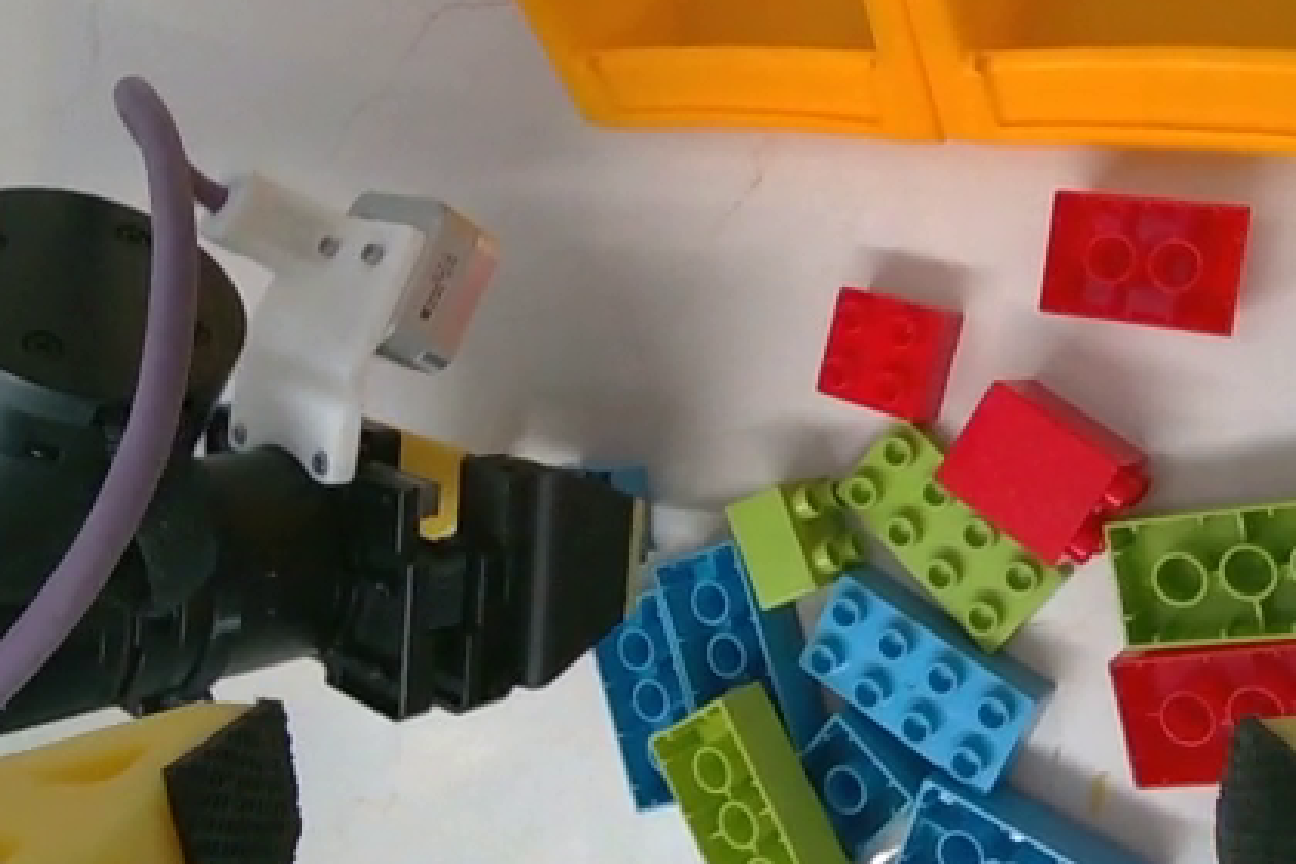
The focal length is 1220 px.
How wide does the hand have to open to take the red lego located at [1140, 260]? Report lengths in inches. 1.2 inches.
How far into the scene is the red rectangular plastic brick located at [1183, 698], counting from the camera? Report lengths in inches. 11.6 inches.
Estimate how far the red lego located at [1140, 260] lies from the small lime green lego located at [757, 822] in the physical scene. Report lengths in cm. 18.0 centimeters.
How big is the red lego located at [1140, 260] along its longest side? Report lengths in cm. 4.7 centimeters.
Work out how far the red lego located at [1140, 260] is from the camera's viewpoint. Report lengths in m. 0.301 meters.
